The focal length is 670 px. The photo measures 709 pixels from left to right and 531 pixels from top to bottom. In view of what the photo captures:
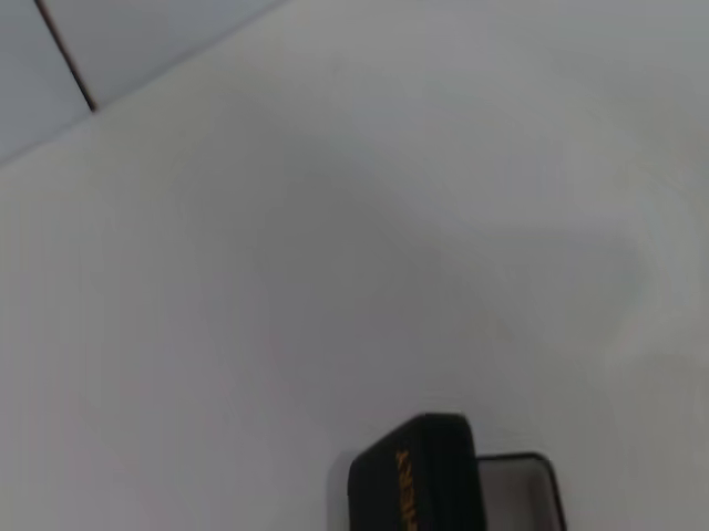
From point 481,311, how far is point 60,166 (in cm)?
27.3

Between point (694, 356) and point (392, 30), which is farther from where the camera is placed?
point (392, 30)

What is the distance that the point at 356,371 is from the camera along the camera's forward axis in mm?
369

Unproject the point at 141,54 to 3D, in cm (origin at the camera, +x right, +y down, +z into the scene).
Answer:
(-12.9, -13.4, 42.5)

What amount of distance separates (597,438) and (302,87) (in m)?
0.28

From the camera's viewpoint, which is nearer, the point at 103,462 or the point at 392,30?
the point at 103,462

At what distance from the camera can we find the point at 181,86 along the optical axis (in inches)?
17.62

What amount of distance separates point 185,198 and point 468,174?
0.576ft

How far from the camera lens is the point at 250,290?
1.279 feet

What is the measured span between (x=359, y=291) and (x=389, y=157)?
94mm

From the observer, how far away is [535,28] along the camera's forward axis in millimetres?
474

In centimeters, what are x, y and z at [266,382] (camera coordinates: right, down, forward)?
(-4.4, 6.2, 36.7)

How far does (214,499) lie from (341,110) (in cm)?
25.1

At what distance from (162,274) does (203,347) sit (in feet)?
0.17

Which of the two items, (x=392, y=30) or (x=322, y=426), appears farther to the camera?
(x=392, y=30)

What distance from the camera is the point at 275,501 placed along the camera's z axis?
0.34 metres

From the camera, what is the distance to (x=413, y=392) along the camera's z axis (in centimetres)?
36.4

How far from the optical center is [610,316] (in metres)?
0.38

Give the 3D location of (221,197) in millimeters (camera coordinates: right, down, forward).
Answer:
(-78, -44, 415)

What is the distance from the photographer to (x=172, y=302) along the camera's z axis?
387mm

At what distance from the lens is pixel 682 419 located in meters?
0.36
